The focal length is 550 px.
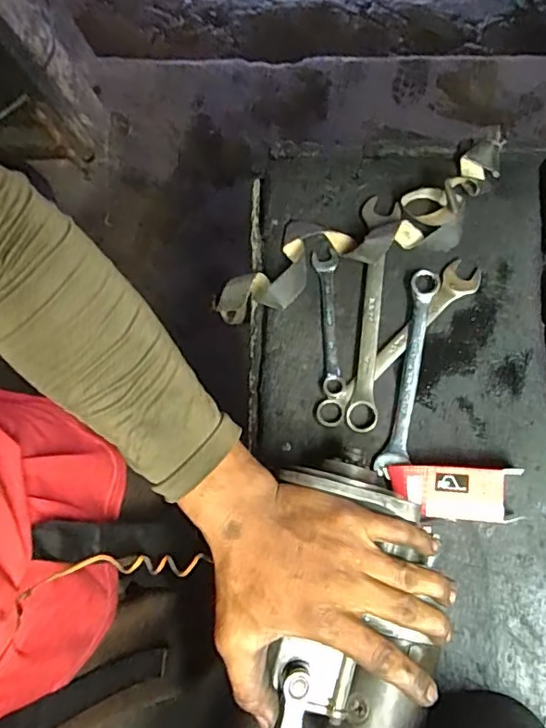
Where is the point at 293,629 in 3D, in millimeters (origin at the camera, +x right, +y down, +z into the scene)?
(16, 161, 335)

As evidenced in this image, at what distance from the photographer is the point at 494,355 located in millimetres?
475

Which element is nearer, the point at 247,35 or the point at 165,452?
the point at 165,452

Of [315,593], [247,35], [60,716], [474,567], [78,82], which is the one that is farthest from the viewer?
[247,35]

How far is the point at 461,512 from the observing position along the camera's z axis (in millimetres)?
414

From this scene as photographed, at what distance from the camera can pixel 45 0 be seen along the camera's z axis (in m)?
1.502

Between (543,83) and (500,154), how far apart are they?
119.9 cm

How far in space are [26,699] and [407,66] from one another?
1.642m

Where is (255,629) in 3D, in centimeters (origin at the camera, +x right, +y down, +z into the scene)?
(-0.7, 16.3, 34.4)

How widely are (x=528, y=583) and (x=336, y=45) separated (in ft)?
6.510

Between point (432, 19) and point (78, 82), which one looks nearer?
point (78, 82)

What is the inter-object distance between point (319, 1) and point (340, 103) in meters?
0.636

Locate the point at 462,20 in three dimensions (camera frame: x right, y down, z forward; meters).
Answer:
(0.666, -1.191, 1.831)

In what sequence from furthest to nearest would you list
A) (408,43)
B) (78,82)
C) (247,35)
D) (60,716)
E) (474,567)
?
(247,35) → (408,43) → (78,82) → (60,716) → (474,567)

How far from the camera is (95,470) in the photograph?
518 mm

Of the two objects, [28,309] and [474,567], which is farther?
[474,567]

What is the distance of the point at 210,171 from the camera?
5.182ft

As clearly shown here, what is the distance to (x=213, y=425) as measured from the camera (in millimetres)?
368

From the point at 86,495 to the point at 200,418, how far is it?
20.2 cm

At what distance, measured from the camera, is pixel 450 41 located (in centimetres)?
185.7

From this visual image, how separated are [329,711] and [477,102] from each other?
1.585 metres

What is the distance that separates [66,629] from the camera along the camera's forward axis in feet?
1.506

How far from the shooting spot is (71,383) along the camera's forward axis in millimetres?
354
